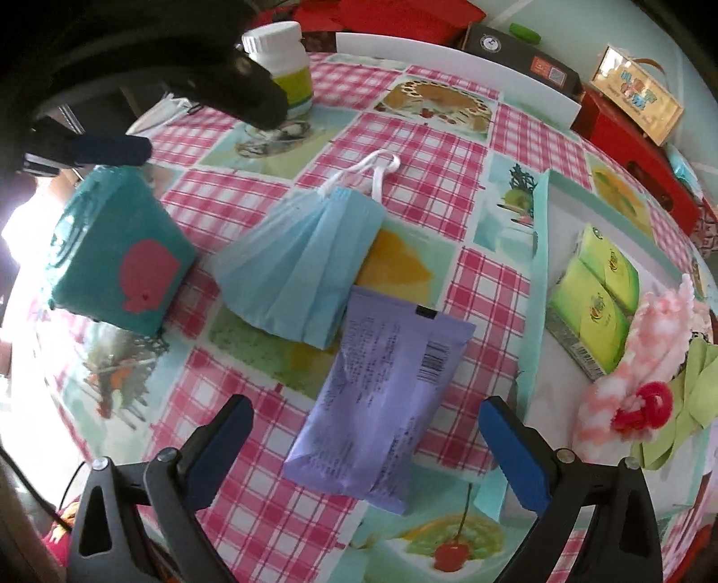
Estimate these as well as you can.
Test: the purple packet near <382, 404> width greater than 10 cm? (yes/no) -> No
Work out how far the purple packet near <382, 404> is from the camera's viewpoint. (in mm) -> Approximately 112 mm
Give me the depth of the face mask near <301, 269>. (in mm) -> Approximately 129 mm
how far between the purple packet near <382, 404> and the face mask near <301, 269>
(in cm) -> Approximately 7.2 cm
